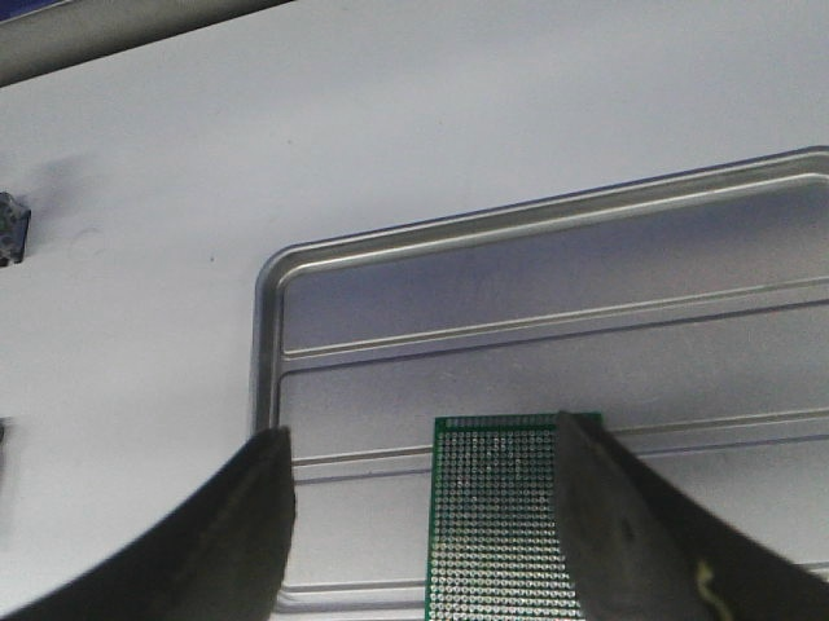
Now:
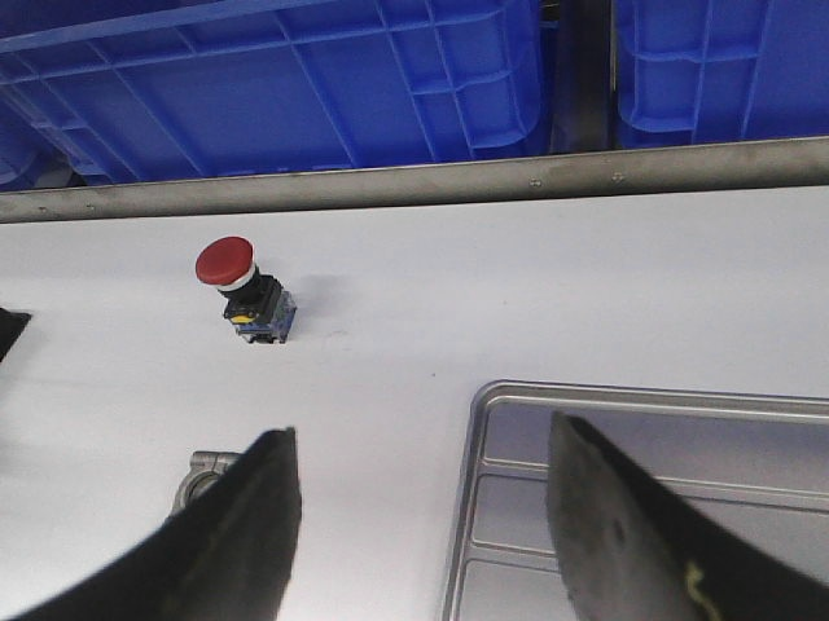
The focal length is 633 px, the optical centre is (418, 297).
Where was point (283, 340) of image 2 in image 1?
[18, 259]
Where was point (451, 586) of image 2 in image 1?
hidden
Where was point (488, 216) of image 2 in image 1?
[255, 31]
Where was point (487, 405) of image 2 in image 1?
[280, 283]
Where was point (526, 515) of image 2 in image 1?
[341, 411]
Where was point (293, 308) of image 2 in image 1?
[24, 213]
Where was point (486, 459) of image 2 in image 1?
[286, 353]
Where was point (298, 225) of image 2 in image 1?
[19, 101]
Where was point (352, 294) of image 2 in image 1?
[97, 176]
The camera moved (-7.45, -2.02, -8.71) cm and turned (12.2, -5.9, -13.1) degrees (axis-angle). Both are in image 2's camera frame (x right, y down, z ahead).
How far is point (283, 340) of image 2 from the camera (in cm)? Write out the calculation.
Match in image 1: (18, 259)
Lens distortion: small
Without the rotation = (18, 259) rotated by (-12.2, 5.9, 13.1) degrees = (108, 314)
Parallax in x = 108 - 283 = -175 px
Pixels from centre = 108 - 418 = -310 px
Depth = (focal length × move right - pixels from centre × move ahead) / parallax = (633 × (-7.45) - (-310) × (-8.71)) / (-175) = (-4715.85 - 2700.1) / (-175) = -7415.95 / (-175) = 42.4 cm
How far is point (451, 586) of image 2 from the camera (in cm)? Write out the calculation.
Match in image 1: hidden, so can't triangulate
Estimated depth ≈ 30.9 cm
